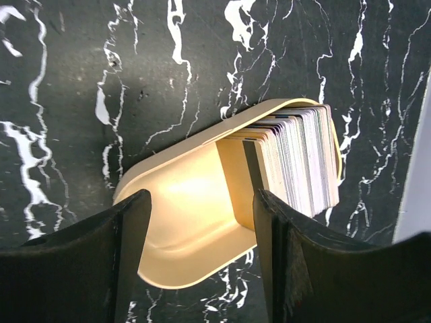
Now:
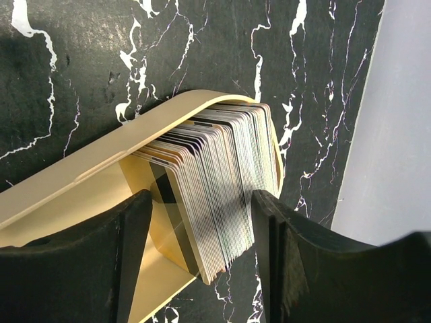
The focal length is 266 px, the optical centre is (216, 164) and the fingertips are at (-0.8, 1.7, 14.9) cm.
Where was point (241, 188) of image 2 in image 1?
[308, 166]
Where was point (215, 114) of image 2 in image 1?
[290, 111]
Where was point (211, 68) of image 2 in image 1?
[286, 85]
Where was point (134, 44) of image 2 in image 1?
[236, 68]
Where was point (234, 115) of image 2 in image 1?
[303, 111]
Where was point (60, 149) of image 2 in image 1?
[185, 133]
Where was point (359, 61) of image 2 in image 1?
[415, 82]
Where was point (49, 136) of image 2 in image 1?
[180, 125]
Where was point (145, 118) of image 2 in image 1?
[238, 116]
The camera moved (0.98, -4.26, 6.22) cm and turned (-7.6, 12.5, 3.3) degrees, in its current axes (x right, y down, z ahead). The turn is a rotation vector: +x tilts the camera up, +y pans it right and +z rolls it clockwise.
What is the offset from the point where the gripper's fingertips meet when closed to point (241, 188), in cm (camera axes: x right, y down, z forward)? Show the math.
Same point in image 1: (308, 166)
Lens distortion: small
Corrected for the turn = (308, 166) rotated by (7.6, -12.5, -3.3) degrees = (246, 128)
Shift in y = 128 - 188 = -60 px
Pixels from centre = 128 - 164 = -36 px
Depth = (focal length × move down - pixels from centre × move ahead) / shift = (266 × (-4.26) - (-36) × 6.22) / (-60) = (-1133.16 - (-223.92)) / (-60) = -909.24 / (-60) = 15.2 cm
Right of the camera = (x - centre x) × depth / focal length = (241 - 216) × 15.2 / 266 = 1.4 cm
Down from the camera = (y - centre y) × depth / focal length = (188 - 164) × 15.2 / 266 = 1.4 cm
From the fingertips = (right, down, depth) - fingertips = (1.4, 1.4, 15.2) - (-0.8, 1.7, 14.9) = (2.2, -0.3, 0.3) cm
Between the fingers? maybe
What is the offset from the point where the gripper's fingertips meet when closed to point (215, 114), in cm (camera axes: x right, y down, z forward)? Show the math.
Same point in image 1: (290, 111)
Lens distortion: small
Corrected for the turn = (290, 111) rotated by (7.6, -12.5, -3.3) degrees = (227, 73)
Shift in y = 73 - 114 = -41 px
Pixels from centre = 73 - 164 = -91 px
Depth = (focal length × move down - pixels from centre × move ahead) / shift = (266 × (-4.26) - (-91) × 6.22) / (-41) = (-1133.16 - (-566.02)) / (-41) = -567.14 / (-41) = 13.8 cm
Right of the camera = (x - centre x) × depth / focal length = (215 - 216) × 13.8 / 266 = -0.1 cm
Down from the camera = (y - centre y) × depth / focal length = (114 - 164) × 13.8 / 266 = -2.6 cm
From the fingertips = (right, down, depth) - fingertips = (-0.1, -2.6, 13.8) - (-0.8, 1.7, 14.9) = (0.7, -4.3, -1.1) cm
Between the fingers? no
